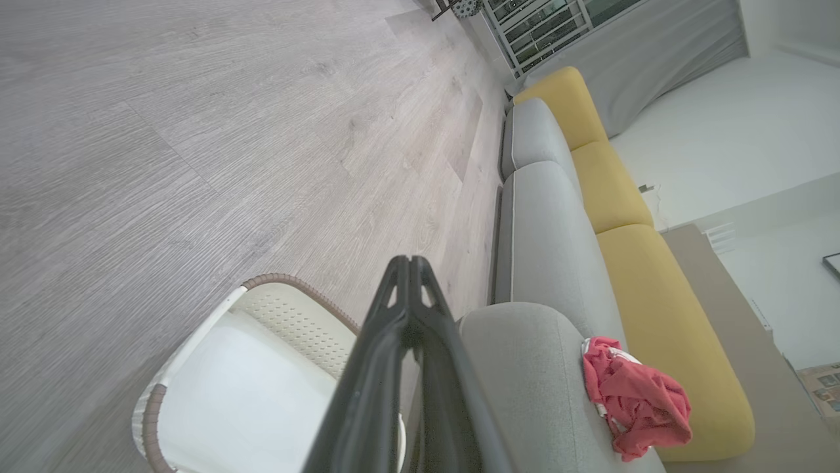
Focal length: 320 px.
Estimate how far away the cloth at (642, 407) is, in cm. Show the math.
Physical size ≈ 20.7 cm
Opposite edges: (610, 338), (660, 445)
Apparent size = sqrt((660 - 610)^2 + (445 - 338)^2) = 118 px
Depth = focal length * physical size / apparent size = 320 * 20.7 / 118 = 56.1 cm
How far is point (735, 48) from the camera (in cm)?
296.6
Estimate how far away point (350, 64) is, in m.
1.030
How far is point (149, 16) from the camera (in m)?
0.538
